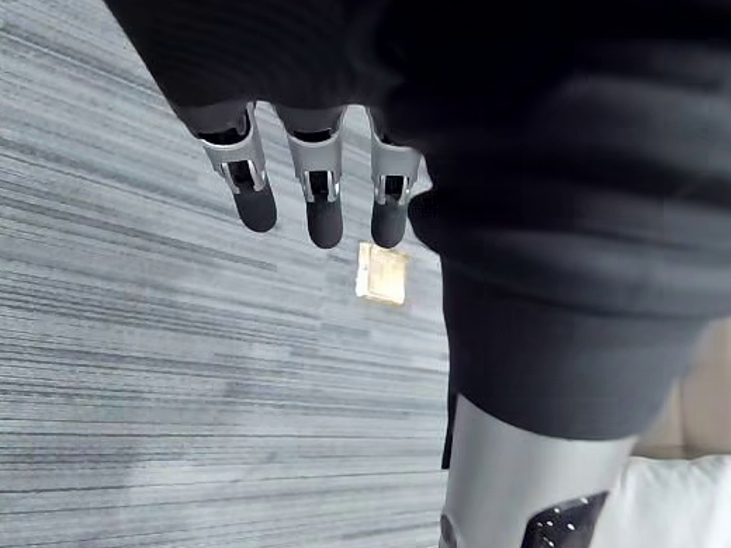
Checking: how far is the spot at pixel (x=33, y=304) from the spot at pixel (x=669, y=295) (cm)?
60.6 cm

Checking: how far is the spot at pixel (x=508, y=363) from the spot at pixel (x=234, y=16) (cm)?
6.9 cm

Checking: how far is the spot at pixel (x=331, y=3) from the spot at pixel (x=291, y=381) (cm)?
62.1 cm

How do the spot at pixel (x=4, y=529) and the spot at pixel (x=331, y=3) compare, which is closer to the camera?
the spot at pixel (x=331, y=3)

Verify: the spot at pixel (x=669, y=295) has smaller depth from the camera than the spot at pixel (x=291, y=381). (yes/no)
yes

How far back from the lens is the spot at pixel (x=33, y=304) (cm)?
50.3 cm

